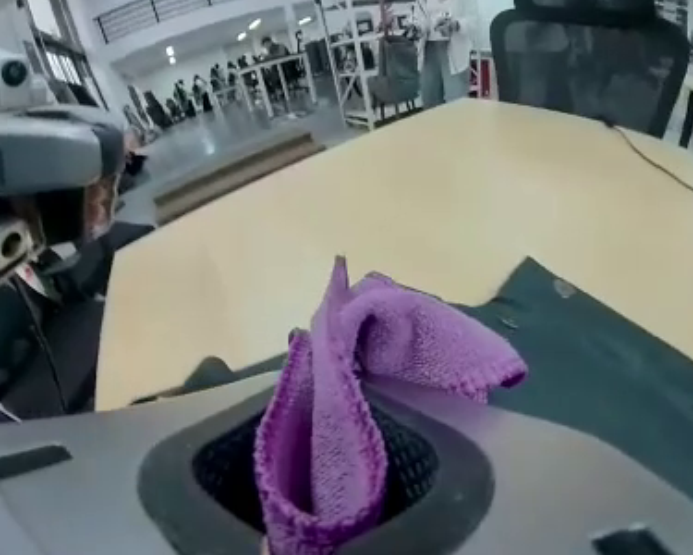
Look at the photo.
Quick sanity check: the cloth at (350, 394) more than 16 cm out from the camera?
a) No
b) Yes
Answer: a
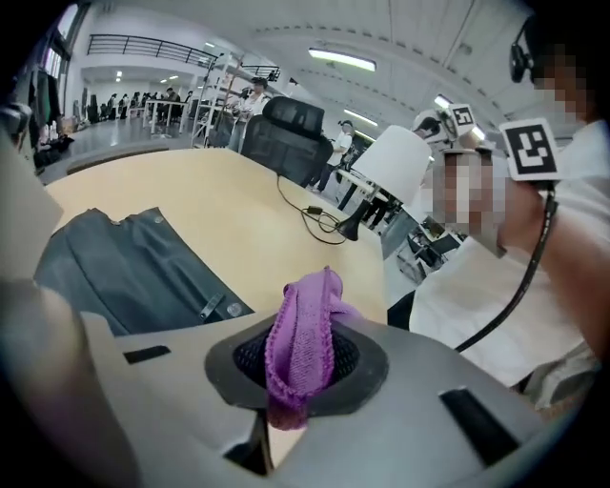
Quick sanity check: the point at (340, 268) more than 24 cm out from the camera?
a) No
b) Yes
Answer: b
